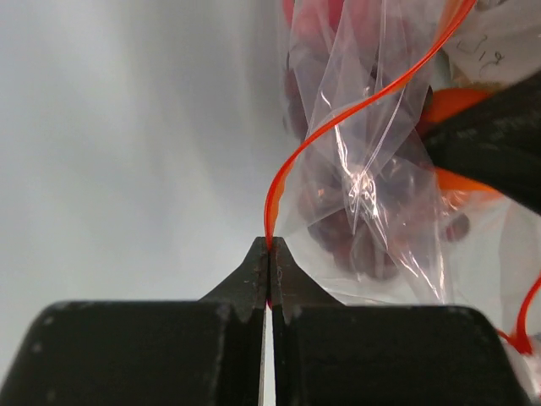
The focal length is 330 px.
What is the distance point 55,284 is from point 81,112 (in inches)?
5.16

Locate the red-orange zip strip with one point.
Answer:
(338, 118)

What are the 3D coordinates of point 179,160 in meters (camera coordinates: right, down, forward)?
(-0.068, -0.030, 0.247)

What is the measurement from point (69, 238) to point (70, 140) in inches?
2.85

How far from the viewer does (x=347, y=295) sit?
0.274m

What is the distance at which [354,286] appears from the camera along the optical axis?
0.271 m

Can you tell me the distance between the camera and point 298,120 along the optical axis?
0.252 metres

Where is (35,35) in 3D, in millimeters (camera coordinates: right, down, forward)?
(-154, -108, 217)

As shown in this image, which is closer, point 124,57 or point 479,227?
point 124,57

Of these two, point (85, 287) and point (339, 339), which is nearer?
point (339, 339)

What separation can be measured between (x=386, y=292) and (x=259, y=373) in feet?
0.791

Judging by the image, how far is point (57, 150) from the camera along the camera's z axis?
0.761ft

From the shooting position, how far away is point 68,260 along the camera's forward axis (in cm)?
24.8

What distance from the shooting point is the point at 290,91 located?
9.74 inches

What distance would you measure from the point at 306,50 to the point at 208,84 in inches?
2.90

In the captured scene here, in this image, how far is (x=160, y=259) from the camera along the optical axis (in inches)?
10.30

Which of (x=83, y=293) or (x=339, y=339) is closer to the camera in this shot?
(x=339, y=339)

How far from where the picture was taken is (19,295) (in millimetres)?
247
